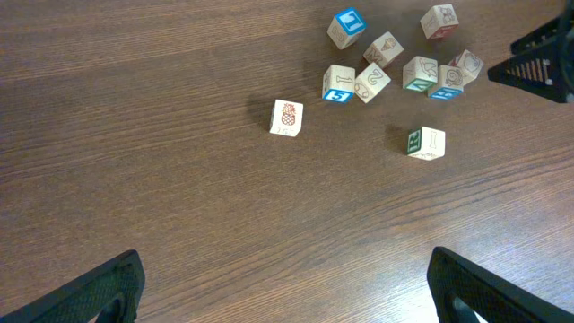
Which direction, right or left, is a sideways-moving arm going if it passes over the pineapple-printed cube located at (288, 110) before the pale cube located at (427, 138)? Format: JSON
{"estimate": "right"}
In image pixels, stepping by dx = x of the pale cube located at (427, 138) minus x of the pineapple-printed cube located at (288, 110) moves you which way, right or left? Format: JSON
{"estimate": "right"}
